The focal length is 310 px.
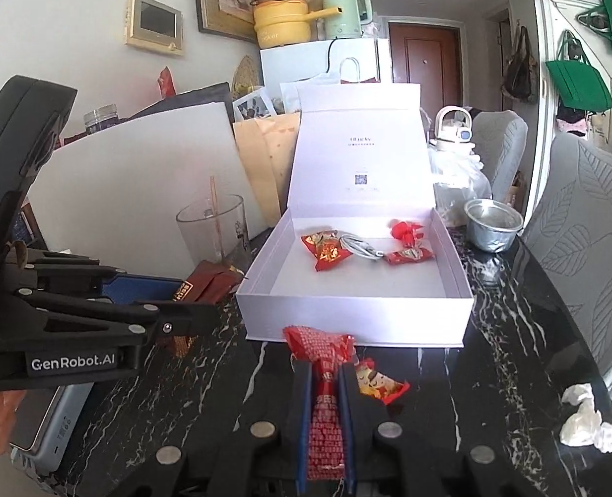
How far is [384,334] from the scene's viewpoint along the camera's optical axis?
0.892ft

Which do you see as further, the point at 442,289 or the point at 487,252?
the point at 487,252

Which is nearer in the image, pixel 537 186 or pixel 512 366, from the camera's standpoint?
pixel 512 366

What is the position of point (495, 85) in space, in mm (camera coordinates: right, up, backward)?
(1965, 1851, -2481)

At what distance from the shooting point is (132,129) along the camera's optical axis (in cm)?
33.4

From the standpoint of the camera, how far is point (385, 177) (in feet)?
1.49

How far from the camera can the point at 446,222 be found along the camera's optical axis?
0.48m

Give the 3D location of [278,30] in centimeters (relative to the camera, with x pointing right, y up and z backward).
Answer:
(-11.9, 87.0, -98.0)

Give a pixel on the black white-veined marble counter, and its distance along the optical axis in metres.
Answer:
[523, 343], 0.247 metres

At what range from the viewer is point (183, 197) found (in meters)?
0.41

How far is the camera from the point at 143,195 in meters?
0.36

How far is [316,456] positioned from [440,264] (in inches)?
13.23

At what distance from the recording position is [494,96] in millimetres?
2563

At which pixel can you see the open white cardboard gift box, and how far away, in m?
(354, 311), 0.265 m

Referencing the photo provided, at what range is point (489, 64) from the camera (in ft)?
8.07

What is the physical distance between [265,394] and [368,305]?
121mm

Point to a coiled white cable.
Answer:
(362, 249)

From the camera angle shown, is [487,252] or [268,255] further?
[487,252]

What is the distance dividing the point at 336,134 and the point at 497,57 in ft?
10.47

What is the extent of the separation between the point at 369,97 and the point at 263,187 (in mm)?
259
